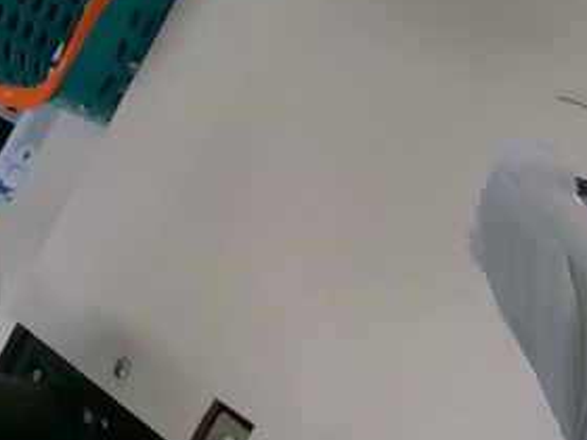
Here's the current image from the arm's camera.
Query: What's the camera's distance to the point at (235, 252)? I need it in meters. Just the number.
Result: 0.551
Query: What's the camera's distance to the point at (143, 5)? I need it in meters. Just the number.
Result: 0.672
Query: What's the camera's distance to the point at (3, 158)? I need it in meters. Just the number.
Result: 1.274
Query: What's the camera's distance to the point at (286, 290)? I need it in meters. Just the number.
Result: 0.516
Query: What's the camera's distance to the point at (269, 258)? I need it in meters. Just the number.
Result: 0.532
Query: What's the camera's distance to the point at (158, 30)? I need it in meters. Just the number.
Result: 0.692
